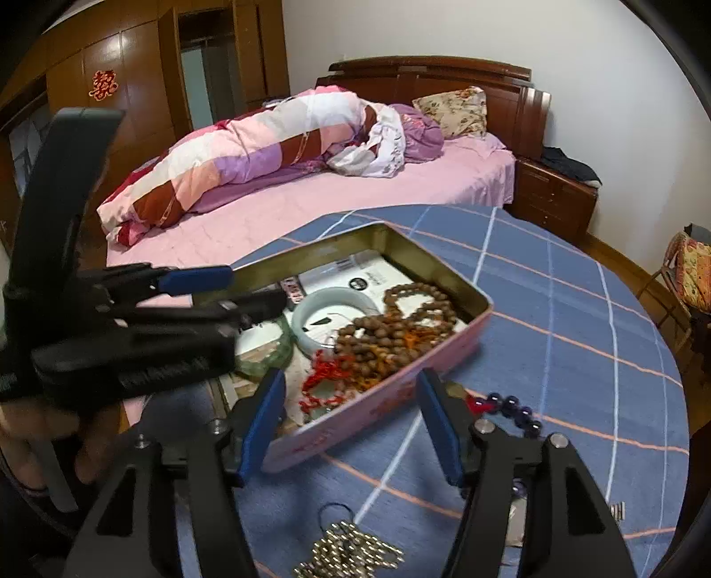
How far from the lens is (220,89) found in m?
2.110

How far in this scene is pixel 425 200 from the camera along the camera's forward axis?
2.422 ft

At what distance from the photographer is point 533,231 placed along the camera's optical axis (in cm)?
31.1

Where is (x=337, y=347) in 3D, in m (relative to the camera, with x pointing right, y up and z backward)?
(-0.006, -0.029, -0.183)

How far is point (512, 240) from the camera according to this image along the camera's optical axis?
29.8cm

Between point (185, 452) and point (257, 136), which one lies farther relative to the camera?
point (257, 136)

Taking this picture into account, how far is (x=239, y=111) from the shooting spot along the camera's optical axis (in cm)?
215.8

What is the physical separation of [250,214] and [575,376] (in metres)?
0.782

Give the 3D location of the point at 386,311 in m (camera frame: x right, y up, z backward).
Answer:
(0.032, -0.006, -0.214)

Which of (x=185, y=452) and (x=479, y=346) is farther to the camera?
(x=479, y=346)

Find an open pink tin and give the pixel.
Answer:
[445,271]

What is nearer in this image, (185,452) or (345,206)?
(185,452)

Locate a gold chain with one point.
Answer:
(351, 551)

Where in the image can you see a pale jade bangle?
[331,320]

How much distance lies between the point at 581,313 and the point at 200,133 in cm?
113.3

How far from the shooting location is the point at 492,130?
48.24 inches

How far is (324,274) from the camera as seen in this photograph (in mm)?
265

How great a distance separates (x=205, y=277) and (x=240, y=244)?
0.475 m

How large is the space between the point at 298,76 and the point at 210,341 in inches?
130.27

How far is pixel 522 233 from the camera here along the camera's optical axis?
1.009ft
